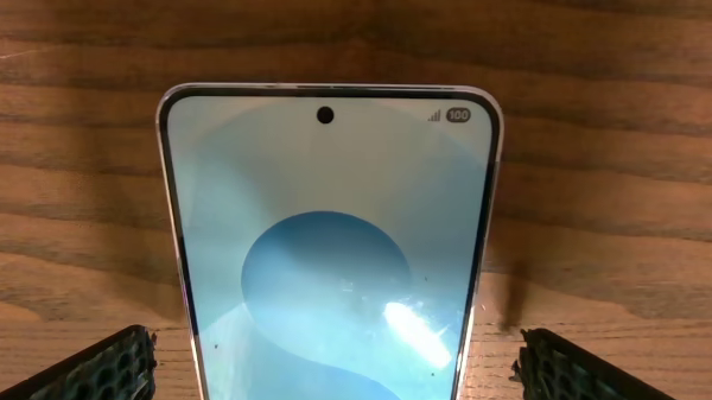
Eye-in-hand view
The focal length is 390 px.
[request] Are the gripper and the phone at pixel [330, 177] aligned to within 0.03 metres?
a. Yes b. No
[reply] b. No
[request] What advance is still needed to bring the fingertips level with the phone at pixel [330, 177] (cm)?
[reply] 0.5 centimetres
